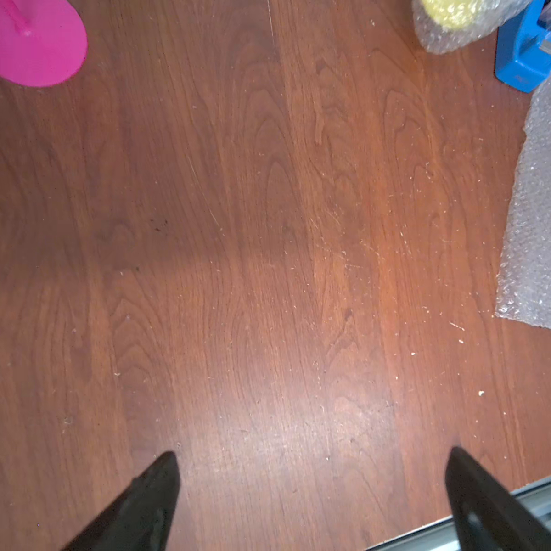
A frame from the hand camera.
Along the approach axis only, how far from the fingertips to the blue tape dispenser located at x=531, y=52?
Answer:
Roughly 31.1 centimeters ahead of the tips.
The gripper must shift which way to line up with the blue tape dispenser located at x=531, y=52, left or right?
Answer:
That's right.
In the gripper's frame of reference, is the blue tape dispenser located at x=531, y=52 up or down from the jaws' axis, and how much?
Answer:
Move the gripper 14.1 centimeters up.
